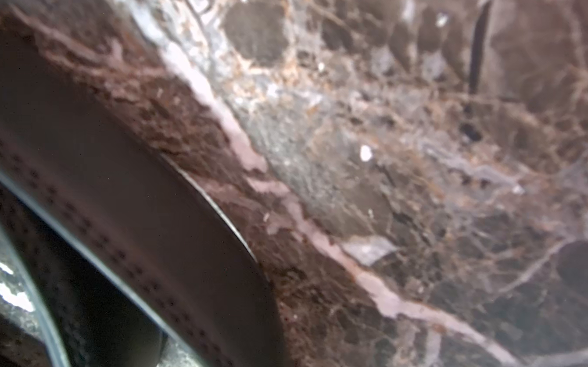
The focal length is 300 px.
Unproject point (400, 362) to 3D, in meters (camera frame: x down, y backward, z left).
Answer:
(0.051, -0.087, -0.032)

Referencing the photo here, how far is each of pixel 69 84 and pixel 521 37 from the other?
105 mm

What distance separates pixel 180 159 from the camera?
83 mm

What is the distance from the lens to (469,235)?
7.6 centimetres

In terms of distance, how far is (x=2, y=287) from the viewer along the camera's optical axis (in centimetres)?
10.6

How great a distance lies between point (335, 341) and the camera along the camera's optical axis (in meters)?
0.089

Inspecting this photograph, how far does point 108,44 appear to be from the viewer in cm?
7.9

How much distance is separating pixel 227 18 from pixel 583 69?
7.6 cm

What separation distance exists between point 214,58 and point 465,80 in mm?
58

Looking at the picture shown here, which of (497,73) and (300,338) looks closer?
(497,73)

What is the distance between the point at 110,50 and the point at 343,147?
0.066m

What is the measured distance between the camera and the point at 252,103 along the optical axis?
77 millimetres

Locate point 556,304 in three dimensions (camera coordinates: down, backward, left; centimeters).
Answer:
(2.9, -7.7, -6.7)

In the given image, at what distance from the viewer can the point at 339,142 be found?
0.076 metres

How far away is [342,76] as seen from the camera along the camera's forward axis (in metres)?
0.073

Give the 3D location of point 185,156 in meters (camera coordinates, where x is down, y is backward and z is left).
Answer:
(-0.007, -0.083, 0.031)

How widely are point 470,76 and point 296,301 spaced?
0.227 ft

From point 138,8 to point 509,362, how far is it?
13.3 centimetres

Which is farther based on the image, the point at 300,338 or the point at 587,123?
the point at 300,338

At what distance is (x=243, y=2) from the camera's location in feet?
0.238
